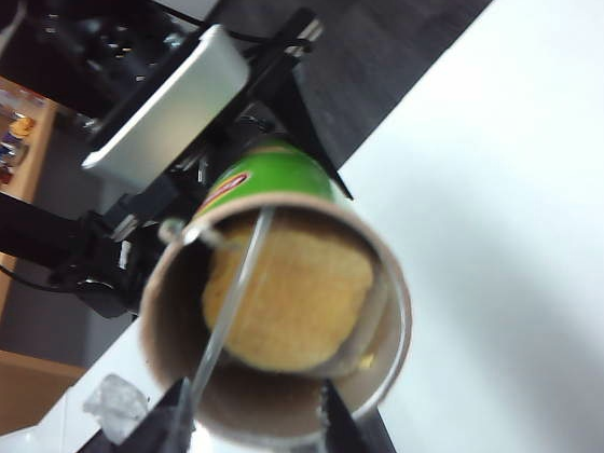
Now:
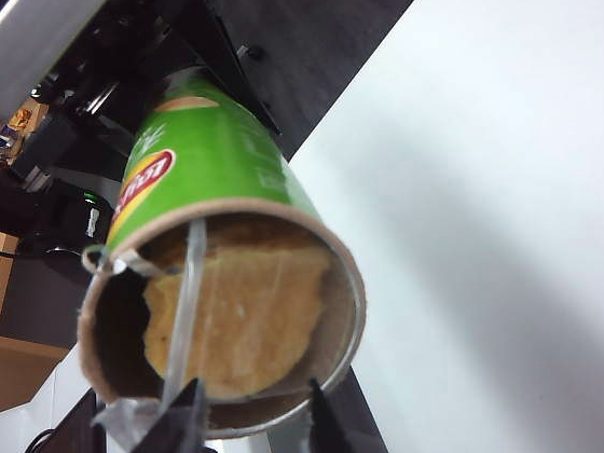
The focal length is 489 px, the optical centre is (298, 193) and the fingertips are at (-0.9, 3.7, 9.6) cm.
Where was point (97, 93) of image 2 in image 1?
[190, 153]
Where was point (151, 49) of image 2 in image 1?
[240, 117]
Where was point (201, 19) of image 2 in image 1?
[288, 95]
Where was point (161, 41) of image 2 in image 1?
[248, 110]
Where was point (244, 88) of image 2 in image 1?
[315, 145]
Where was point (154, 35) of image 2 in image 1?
[245, 106]
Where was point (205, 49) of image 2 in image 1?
[287, 118]
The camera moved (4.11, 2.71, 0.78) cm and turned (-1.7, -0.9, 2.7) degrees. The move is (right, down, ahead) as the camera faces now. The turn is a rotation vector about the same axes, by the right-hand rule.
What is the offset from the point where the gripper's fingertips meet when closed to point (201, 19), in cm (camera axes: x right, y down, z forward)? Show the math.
In image 1: (288, 95)
Lens distortion: small
Corrected for the turn = (288, 95) rotated by (1.7, 0.9, -2.7) degrees = (291, 80)
Shift in x = 291 - 201 = 90 px
Pixels from centre = 291 - 298 = -7 px
Depth = (focal length · move right - pixels from centre · move ahead) / shift = (489 · 4.11 - (-7) · 0.78) / 90 = (2009.79 - (-5.46)) / 90 = 2015.25 / 90 = 22.4 cm
Right of the camera = (x - centre x) · depth / focal length = (201 - 298) · 22.4 / 489 = -4.4 cm
Down from the camera = (y - centre y) · depth / focal length = (19 - 193) · 22.4 / 489 = -8.0 cm
Offset = (right, down, depth) - fingertips = (-4.4, -8.0, 22.4) - (-0.9, 3.7, 9.6) = (-3.5, -11.7, 12.8) cm
Between the fingers? no
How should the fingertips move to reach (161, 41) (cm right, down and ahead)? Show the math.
In image 1: (248, 110)
Lens distortion: small
Corrected for the turn = (248, 110) rotated by (1.7, 0.9, -2.7) degrees = (251, 97)
Shift in x = 251 - 161 = 90 px
Pixels from centre = 251 - 298 = -47 px
Depth = (focal length · move right - pixels from centre · move ahead) / shift = (489 · 4.11 - (-47) · 0.78) / 90 = (2009.79 - (-36.66)) / 90 = 2046.45 / 90 = 22.7 cm
Right of the camera = (x - centre x) · depth / focal length = (161 - 298) · 22.7 / 489 = -6.4 cm
Down from the camera = (y - centre y) · depth / focal length = (41 - 193) · 22.7 / 489 = -7.1 cm
Offset = (right, down, depth) - fingertips = (-6.4, -7.1, 22.7) - (-0.9, 3.7, 9.6) = (-5.5, -10.8, 13.1) cm
Between the fingers? no
